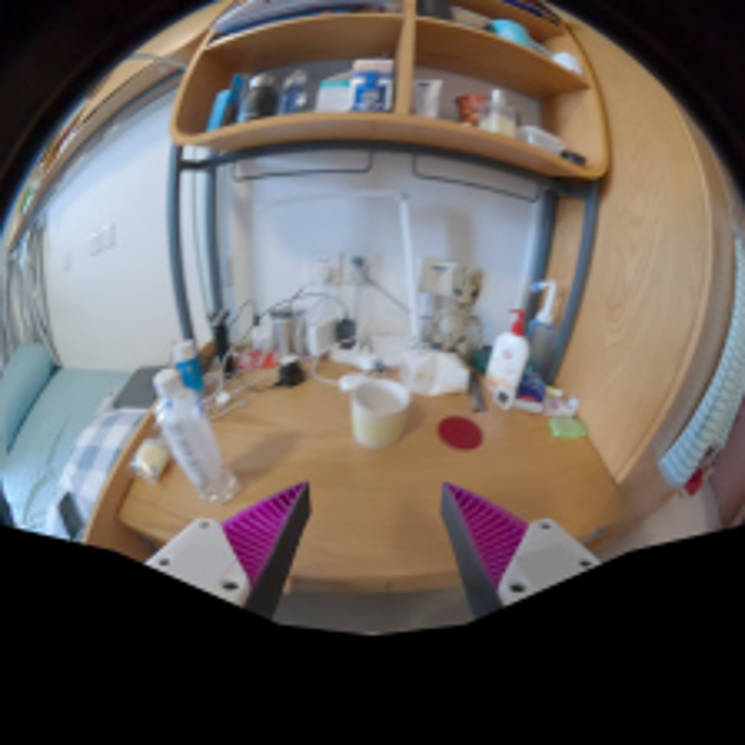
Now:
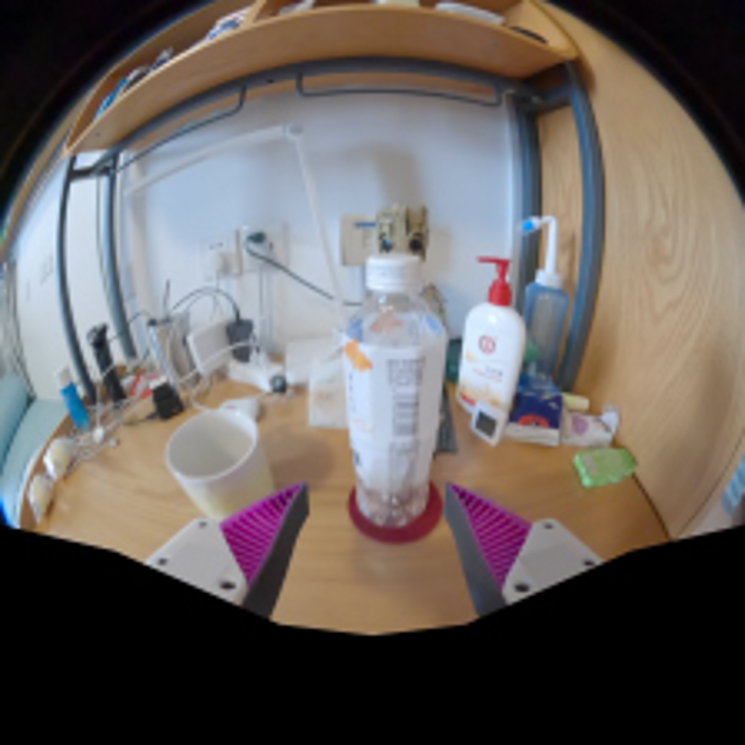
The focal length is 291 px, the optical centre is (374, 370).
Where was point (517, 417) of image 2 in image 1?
[519, 396]
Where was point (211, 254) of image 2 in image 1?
[318, 266]
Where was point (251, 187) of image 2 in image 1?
[355, 222]
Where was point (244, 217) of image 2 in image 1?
[347, 244]
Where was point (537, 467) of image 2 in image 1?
[529, 422]
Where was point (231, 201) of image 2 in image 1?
[338, 229]
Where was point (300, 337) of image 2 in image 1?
[377, 334]
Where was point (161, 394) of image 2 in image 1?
[290, 368]
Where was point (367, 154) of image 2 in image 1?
[441, 214]
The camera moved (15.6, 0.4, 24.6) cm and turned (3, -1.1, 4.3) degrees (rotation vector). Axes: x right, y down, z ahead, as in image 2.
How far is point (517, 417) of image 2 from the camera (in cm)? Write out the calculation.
In image 1: (519, 396)
Lens distortion: too large to triangulate
Depth ≈ 31.8 cm
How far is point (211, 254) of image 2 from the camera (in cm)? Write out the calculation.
In image 1: (318, 266)
Lens distortion: too large to triangulate
Depth ≈ 43.7 cm
